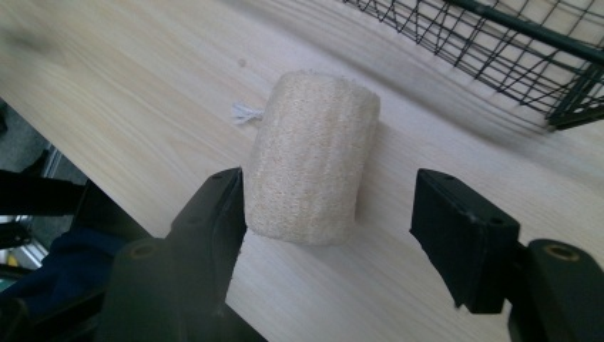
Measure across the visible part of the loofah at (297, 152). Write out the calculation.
True size ≈ 7.9 cm
Edges: (281, 238), (314, 72)
Size in pixels = √((314 − 281)² + (238 − 72)²) = 169 px
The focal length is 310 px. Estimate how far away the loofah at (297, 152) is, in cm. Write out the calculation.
Depth = focal length × true size ÷ size in pixels = 310 × 7.9 ÷ 169 = 14.5 cm
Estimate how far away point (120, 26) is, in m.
0.260
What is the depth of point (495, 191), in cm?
16.9
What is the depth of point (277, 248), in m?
0.209
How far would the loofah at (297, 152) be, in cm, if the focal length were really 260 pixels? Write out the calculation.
Depth = focal length × true size ÷ size in pixels = 260 × 7.9 ÷ 169 = 12.2 cm
